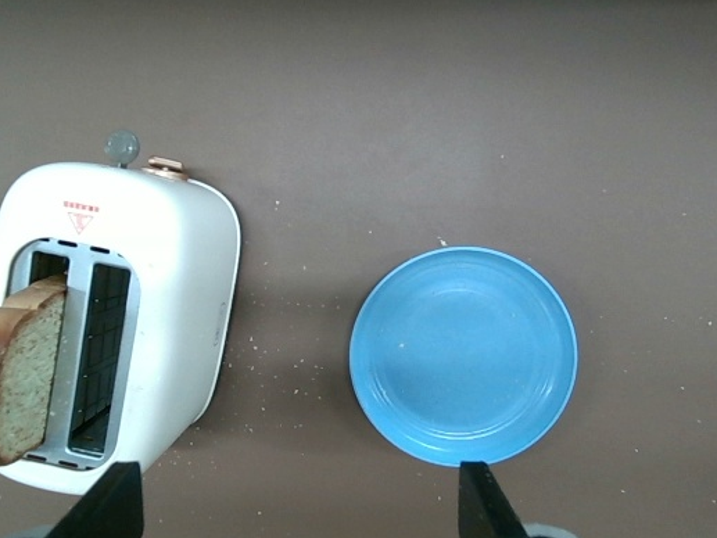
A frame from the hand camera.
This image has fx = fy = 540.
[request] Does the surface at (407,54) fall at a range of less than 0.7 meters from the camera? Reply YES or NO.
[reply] YES
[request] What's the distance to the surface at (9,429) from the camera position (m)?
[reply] about 0.302 meters
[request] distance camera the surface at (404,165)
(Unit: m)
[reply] about 0.487 meters
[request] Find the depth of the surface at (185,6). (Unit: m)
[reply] about 0.476 meters
